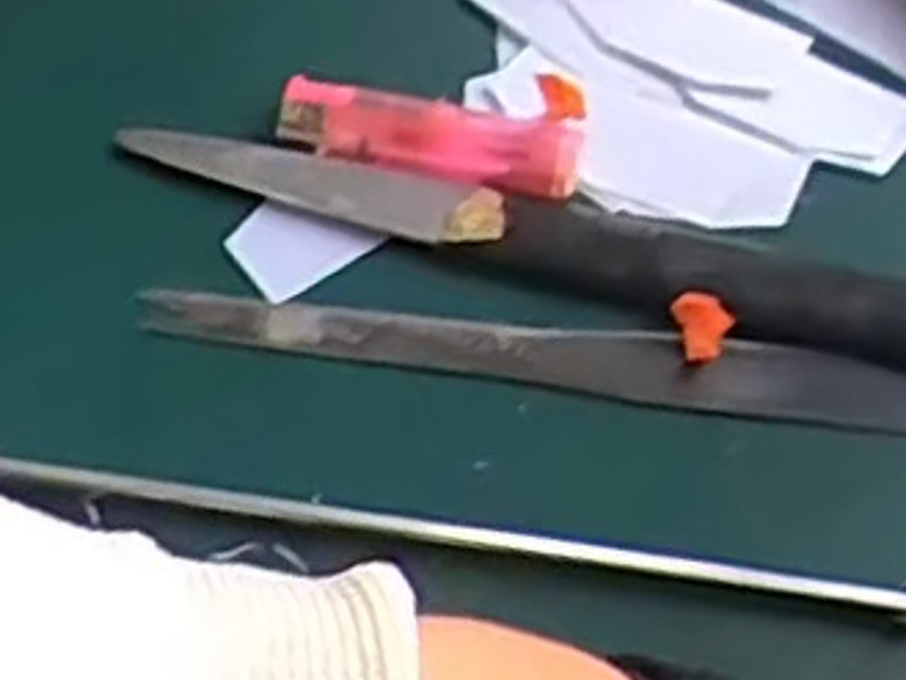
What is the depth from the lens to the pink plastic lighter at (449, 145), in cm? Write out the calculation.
Edges: (277, 134), (584, 141)
Real size across the view ≈ 7.8 cm
Apparent size = √((584 − 277)² + (141 − 134)²) = 307 px
Focal length ≈ 1620 px
Depth = focal length × real size / apparent size = 1620 × 7.8 / 307 = 41.2 cm
